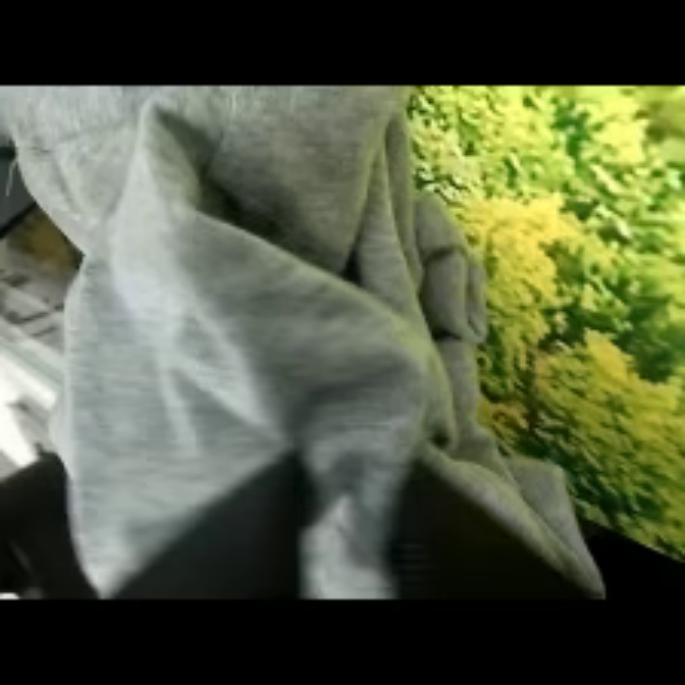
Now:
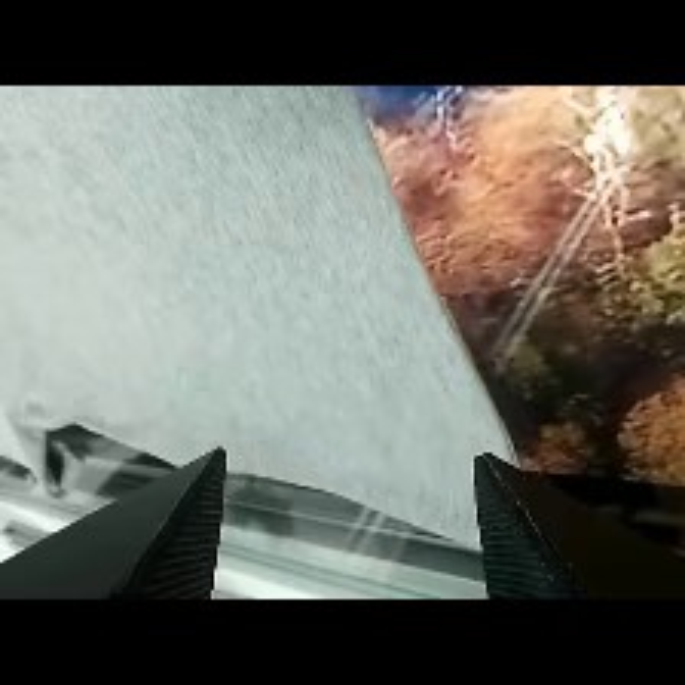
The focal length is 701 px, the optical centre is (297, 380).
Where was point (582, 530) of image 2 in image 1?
on the gripper
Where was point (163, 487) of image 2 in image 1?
on the gripper
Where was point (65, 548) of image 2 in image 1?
on the gripper
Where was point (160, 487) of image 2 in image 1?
on the gripper
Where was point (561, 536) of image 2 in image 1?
on the gripper
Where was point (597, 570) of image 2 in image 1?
on the gripper
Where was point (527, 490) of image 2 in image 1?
on the gripper
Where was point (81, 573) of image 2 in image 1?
on the gripper
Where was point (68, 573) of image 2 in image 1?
on the gripper
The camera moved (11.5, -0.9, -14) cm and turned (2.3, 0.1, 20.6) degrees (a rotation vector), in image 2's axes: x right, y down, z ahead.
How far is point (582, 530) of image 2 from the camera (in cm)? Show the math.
Match in image 1: it moves with the camera, so can't triangulate
Depth ≈ 13.5 cm
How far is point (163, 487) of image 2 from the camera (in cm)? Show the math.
Match in image 1: it moves with the camera, so can't triangulate
Depth ≈ 15.1 cm
